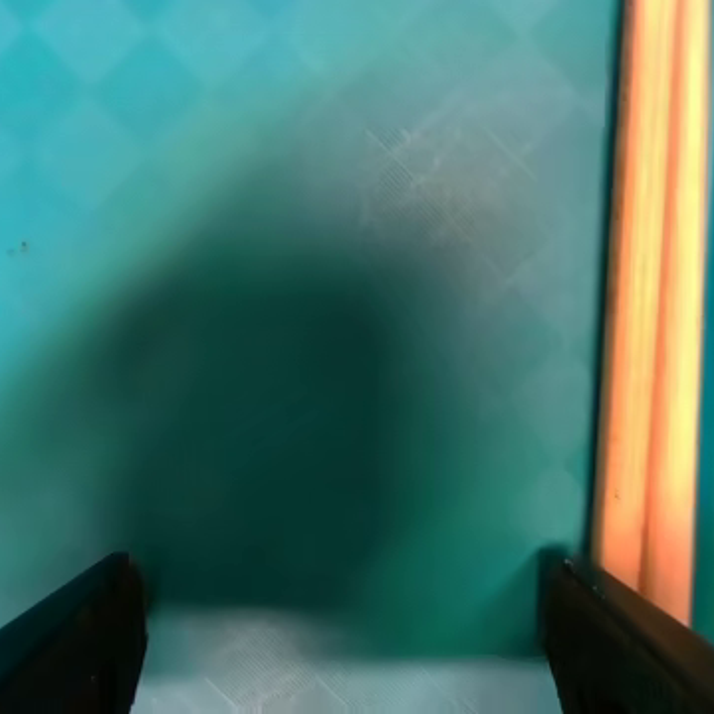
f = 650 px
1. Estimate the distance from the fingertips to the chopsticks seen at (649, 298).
6.1 cm
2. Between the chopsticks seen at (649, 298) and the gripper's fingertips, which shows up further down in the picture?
the gripper's fingertips
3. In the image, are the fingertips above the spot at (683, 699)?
yes
